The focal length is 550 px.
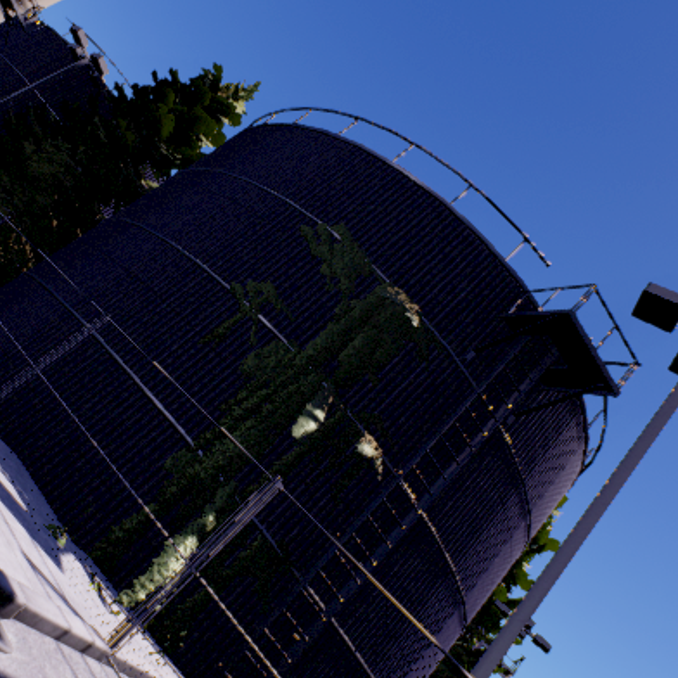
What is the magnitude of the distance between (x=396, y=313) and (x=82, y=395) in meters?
7.57

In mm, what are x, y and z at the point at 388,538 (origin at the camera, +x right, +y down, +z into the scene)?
(974, 4296, 12808)

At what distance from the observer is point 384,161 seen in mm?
15781

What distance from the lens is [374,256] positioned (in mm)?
14285

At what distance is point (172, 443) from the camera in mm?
11459

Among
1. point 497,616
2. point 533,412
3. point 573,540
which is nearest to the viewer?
point 573,540

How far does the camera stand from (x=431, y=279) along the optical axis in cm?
1454

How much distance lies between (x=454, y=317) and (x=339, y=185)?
185 inches

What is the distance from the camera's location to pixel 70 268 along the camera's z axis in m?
14.3

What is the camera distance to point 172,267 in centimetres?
1359

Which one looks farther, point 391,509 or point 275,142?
point 275,142

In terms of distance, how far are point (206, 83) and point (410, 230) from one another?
13.8m

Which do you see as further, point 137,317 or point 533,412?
point 533,412

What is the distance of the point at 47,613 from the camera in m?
5.48

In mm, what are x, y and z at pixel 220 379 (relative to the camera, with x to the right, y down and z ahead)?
(-2680, 874, 12200)

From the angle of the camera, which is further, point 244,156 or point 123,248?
point 244,156

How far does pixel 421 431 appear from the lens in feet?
45.0

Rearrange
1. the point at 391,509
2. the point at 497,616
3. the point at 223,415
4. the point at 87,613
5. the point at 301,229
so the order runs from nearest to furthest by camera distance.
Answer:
the point at 87,613 < the point at 223,415 < the point at 391,509 < the point at 301,229 < the point at 497,616

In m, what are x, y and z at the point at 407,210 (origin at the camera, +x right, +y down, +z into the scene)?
(1.76, -3.52, 15.11)

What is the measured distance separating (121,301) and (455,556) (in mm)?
10312

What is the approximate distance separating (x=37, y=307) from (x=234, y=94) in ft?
50.1

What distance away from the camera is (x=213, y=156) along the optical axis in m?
17.9

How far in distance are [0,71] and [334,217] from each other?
2106 centimetres
